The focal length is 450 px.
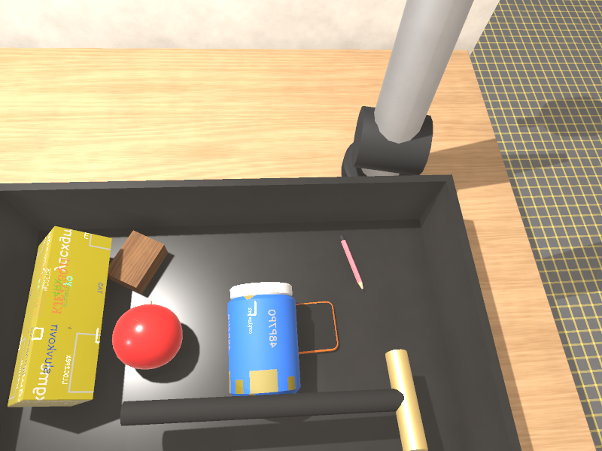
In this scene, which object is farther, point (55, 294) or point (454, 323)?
point (454, 323)

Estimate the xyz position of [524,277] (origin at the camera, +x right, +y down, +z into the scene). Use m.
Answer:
(0.346, 0.081, 0.693)

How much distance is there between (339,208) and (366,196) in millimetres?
48

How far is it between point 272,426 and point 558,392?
397 mm

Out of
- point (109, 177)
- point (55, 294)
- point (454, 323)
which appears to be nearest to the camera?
point (55, 294)

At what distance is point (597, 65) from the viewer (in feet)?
6.030

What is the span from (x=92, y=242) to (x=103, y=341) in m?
0.135

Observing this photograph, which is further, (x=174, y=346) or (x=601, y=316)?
(x=601, y=316)

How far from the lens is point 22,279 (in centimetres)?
60.8

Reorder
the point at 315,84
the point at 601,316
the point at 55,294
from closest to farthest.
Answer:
the point at 55,294
the point at 315,84
the point at 601,316

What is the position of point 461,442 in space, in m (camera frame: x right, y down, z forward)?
(0.208, 0.281, 0.581)

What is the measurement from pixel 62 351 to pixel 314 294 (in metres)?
0.327

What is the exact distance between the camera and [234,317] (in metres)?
0.544

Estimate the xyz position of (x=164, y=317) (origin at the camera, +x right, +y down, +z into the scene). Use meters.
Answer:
(-0.167, 0.113, 0.549)

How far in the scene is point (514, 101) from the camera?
1714mm

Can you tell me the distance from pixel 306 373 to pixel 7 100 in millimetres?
670

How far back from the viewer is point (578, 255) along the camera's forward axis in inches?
56.98

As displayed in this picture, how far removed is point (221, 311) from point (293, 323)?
128mm

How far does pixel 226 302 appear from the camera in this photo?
2.088 ft

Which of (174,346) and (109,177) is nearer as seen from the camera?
(174,346)

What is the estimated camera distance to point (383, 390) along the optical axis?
20.32 inches

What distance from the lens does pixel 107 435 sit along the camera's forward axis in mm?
553

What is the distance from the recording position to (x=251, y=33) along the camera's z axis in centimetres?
82.3
